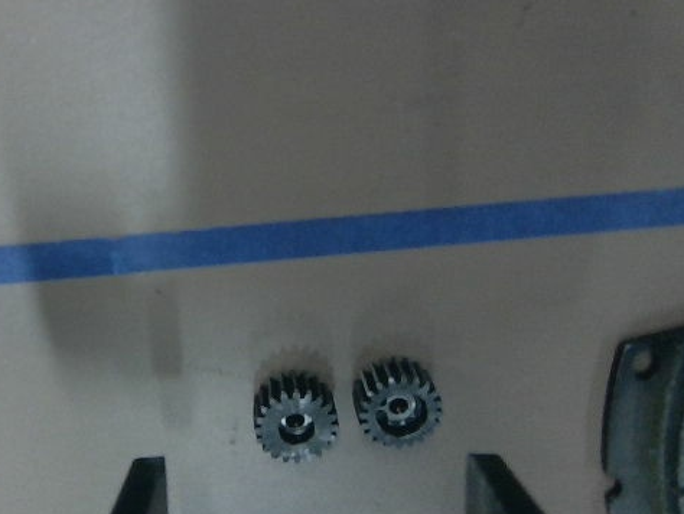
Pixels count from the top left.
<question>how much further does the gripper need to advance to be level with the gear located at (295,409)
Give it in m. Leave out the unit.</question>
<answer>0.011</answer>
